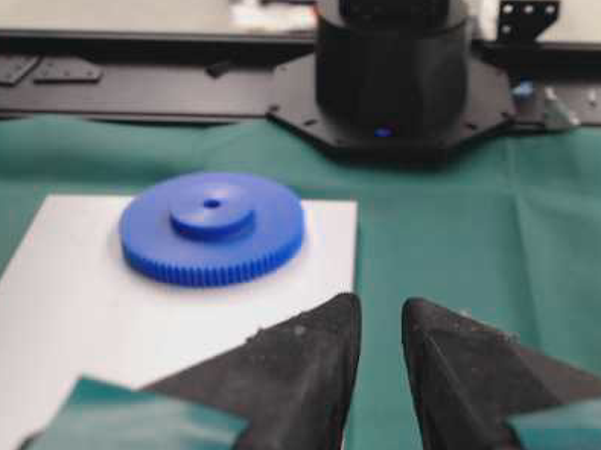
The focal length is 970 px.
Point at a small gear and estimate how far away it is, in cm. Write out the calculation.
Location: (203, 230)
Opposite edges: (120, 230), (303, 230)
Size in pixels = 303 - 120 = 183 px
Real size ~ 10.8 cm
Distance from the camera = focal length * real size / size in pixels = 970 * 10.8 / 183 = 57.2 cm
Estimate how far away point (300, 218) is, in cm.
59.1
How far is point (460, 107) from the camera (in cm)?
69.2
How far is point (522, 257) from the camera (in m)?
0.584
